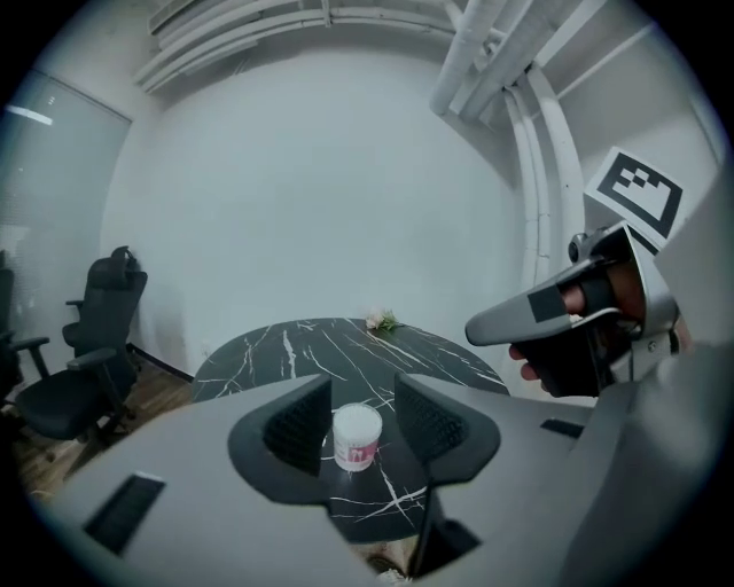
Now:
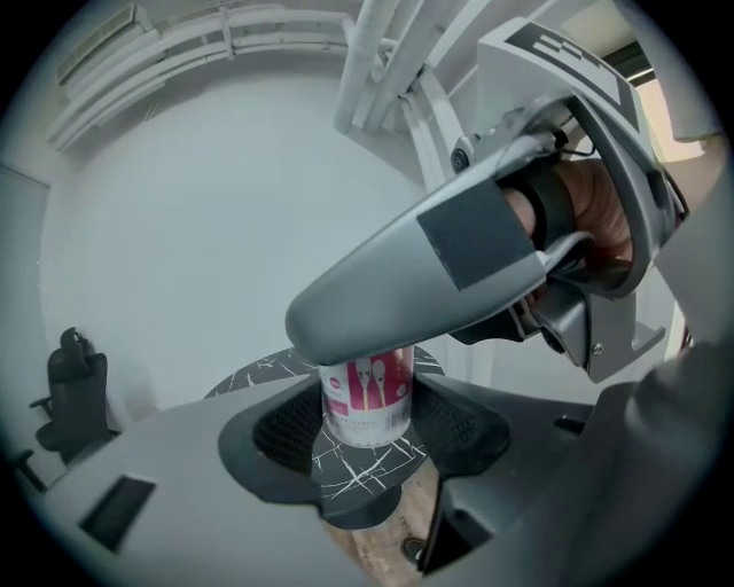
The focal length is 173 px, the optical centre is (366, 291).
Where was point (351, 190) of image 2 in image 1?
[439, 173]
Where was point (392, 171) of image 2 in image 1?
[484, 165]
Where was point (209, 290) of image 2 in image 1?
[269, 238]
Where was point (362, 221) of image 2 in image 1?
[445, 208]
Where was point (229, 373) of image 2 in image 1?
[265, 325]
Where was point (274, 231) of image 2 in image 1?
[351, 194]
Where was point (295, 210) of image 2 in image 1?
[377, 178]
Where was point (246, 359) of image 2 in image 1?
[285, 316]
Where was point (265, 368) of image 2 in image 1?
[304, 330]
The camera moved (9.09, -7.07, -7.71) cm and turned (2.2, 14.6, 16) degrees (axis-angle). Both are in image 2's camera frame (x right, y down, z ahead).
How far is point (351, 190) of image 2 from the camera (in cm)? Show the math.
Match in image 1: (439, 173)
Lens distortion: too large to triangulate
Depth by eye ≈ 100.1 cm
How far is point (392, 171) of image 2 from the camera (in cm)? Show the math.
Match in image 1: (484, 165)
Lens distortion: too large to triangulate
Depth by eye ≈ 109.5 cm
